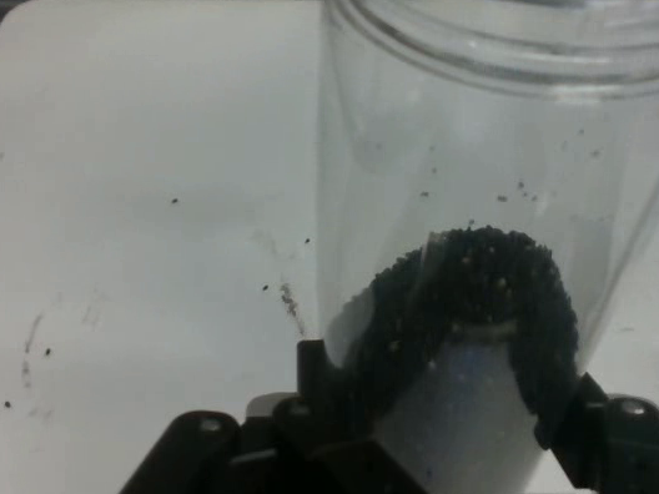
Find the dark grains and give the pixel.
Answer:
(468, 306)

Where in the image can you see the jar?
(492, 191)

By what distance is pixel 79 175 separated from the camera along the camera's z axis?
0.41 m

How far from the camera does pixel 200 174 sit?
0.41m

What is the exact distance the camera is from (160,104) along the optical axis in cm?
45.9

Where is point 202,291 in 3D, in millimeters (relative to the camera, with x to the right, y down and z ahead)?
(-60, 21, 357)

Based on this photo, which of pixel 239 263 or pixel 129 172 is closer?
pixel 239 263

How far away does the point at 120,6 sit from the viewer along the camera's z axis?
0.54 meters

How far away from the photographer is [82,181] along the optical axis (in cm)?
41.0

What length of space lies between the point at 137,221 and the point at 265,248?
0.230 feet

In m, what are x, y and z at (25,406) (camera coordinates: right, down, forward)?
(-0.127, 0.066, 0.314)

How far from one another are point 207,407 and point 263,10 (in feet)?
1.06

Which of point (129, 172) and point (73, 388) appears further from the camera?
point (129, 172)

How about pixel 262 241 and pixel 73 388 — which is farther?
pixel 262 241

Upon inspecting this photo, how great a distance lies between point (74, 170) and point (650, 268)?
30.3 cm

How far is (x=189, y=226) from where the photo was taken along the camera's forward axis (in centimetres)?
38.6

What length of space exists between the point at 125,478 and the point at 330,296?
12.0 centimetres

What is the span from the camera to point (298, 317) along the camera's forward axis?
1.136 ft

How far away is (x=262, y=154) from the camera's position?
42.7cm
